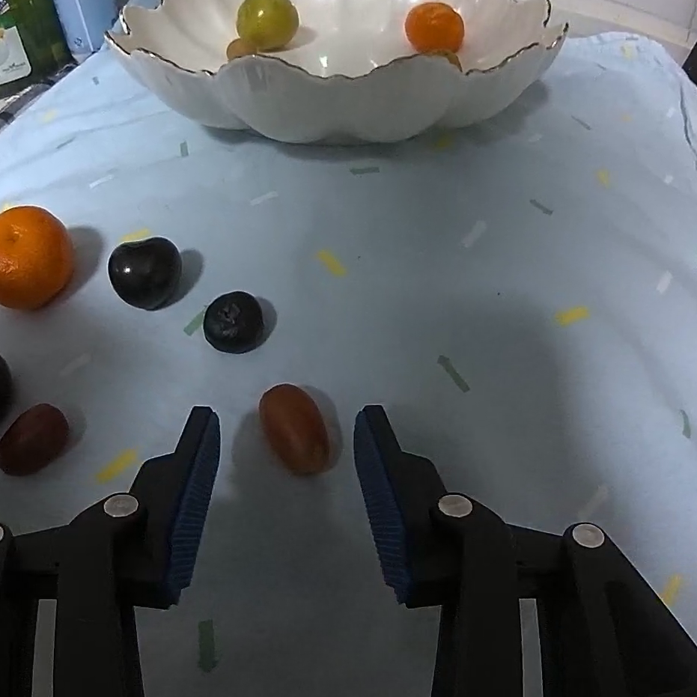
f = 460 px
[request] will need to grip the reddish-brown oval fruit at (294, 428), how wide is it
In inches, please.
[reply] 0.7 inches.
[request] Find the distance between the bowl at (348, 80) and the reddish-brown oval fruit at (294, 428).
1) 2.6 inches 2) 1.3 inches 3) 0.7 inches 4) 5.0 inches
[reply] 4
